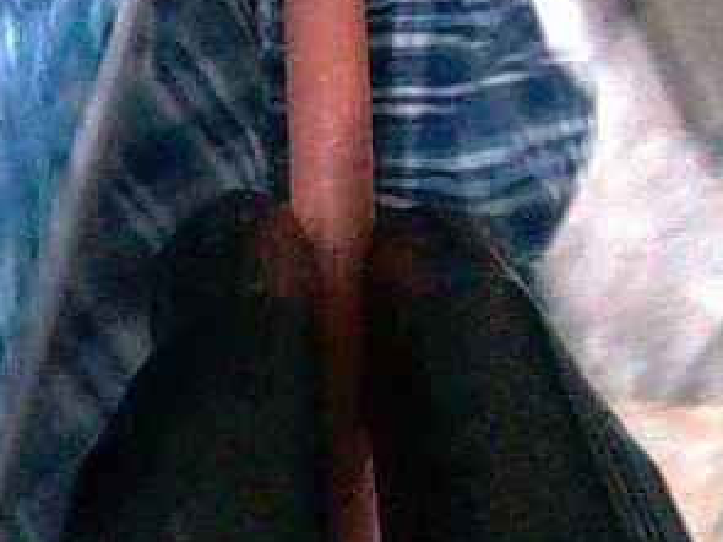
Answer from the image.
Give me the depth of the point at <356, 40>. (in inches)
roughly 4.2 inches

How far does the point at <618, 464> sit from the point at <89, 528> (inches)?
roughly 1.3 inches

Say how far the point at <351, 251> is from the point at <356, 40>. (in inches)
roughly 1.0 inches

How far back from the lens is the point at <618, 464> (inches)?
roughly 2.6 inches

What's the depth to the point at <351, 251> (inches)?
roughly 3.7 inches

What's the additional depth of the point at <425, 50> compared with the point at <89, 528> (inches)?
roughly 2.5 inches

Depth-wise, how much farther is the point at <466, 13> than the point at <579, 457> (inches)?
roughly 2.4 inches

